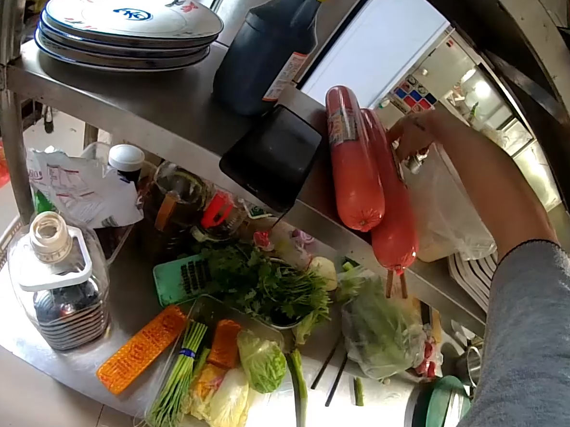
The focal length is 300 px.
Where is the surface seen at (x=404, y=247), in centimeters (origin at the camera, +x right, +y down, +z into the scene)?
(13.4, 3.5, 31.2)

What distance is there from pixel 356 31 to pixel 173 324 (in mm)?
1547

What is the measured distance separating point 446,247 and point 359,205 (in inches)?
7.13

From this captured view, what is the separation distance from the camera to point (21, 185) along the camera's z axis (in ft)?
1.214

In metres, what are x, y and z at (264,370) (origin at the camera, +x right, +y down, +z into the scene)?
(-0.036, 0.310, 0.531)

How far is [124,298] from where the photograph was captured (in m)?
0.584

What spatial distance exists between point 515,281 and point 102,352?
65.4 cm

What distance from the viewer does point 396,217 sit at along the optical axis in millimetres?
336

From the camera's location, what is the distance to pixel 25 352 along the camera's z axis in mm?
370

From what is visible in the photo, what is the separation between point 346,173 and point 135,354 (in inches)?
19.53

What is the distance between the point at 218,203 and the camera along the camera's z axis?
600 mm

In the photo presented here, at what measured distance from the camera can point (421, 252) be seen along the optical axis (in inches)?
15.43

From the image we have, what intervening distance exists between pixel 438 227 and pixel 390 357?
0.585 meters

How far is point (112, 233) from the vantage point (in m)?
0.573

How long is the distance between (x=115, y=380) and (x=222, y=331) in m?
0.258

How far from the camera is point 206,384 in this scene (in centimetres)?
52.2

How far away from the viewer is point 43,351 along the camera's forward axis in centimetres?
39.4

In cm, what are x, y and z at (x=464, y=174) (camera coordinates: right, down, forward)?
(20.9, -5.1, 29.9)

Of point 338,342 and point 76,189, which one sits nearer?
point 76,189
